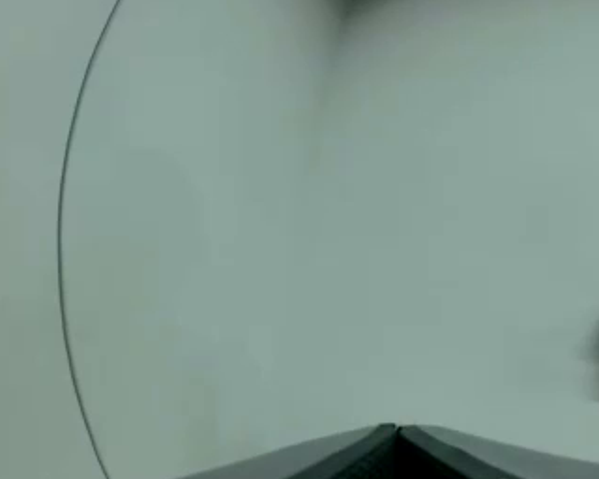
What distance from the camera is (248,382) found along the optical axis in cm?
90.8

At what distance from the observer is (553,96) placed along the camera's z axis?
613mm

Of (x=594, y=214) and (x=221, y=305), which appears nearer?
(x=594, y=214)

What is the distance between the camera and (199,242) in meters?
0.861

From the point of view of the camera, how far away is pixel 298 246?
43.83 inches

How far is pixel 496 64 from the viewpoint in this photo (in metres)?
0.770

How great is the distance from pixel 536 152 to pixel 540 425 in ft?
2.502

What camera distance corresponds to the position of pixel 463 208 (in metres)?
0.723

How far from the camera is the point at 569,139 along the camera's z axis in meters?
0.554

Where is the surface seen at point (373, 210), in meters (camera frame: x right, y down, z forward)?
(0.240, -0.102, 0.931)

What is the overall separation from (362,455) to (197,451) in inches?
36.72

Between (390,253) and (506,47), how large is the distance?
86.9 cm

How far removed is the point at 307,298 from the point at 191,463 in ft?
2.151

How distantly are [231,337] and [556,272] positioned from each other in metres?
0.966

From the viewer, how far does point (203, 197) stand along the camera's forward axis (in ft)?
2.887

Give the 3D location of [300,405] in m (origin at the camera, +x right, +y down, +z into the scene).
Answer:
(-0.026, 0.579, 0.916)

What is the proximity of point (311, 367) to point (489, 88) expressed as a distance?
113.4 centimetres

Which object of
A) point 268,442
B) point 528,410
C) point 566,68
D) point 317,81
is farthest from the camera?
point 317,81

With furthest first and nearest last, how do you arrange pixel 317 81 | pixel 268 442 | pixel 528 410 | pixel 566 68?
pixel 317 81, pixel 268 442, pixel 566 68, pixel 528 410

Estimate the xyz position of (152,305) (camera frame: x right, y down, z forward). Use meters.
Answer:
(-0.391, 0.159, 0.743)

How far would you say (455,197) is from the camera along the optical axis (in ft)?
2.453

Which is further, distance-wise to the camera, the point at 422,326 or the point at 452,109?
the point at 452,109

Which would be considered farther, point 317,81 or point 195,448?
point 317,81
